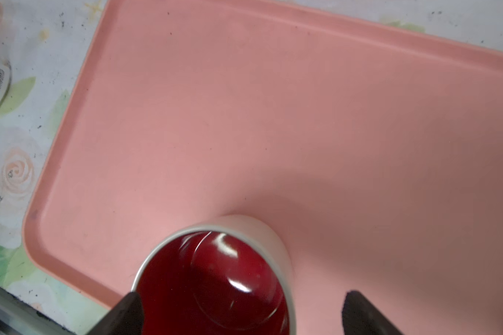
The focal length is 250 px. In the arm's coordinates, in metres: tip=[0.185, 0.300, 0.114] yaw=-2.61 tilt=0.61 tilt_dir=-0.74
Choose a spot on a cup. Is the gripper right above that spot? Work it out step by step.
Cup: at (211, 285)
Spot straight below the gripper: (266, 248)
Offset right in the image ≈ -0.042 m
Offset up in the image ≈ -0.025 m
Image right, in the arm's axes = (cos(yaw), sin(yaw)) = (cos(-2.61), sin(-2.61)) = (-0.862, -0.507)
Image up, in the arm's axes = (-sin(yaw), cos(yaw)) = (0.507, -0.862)
Move = offset right * image right + offset up * image up = -0.042 * (-0.862, -0.507) + (-0.025) * (0.507, -0.862) = (0.024, 0.043) m
New position = tip + move = (0.185, 0.300) + (0.024, 0.043) = (0.209, 0.343) m
Length of the move = sqrt(0.024^2 + 0.043^2) = 0.049 m
Lined up (within 0.02 m)? 0.049 >= 0.02, so no
